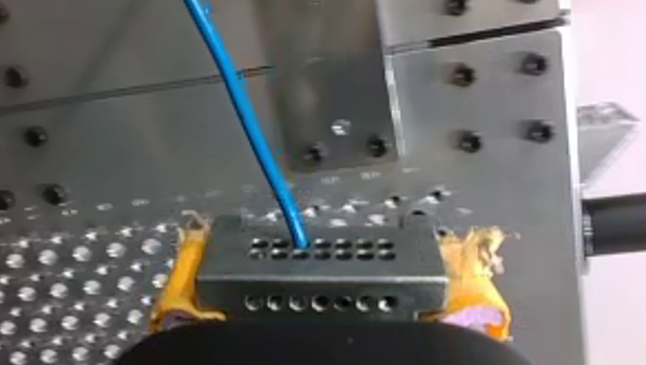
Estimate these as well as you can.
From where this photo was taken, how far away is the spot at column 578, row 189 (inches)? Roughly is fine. 13 inches, roughly.
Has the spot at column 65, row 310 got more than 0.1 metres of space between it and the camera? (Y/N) Y.
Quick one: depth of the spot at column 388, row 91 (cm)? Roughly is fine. 32 centimetres from the camera.
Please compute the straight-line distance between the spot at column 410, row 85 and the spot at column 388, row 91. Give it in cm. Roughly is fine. Around 1 centimetre, point to point.
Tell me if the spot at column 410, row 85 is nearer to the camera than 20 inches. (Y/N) Y.
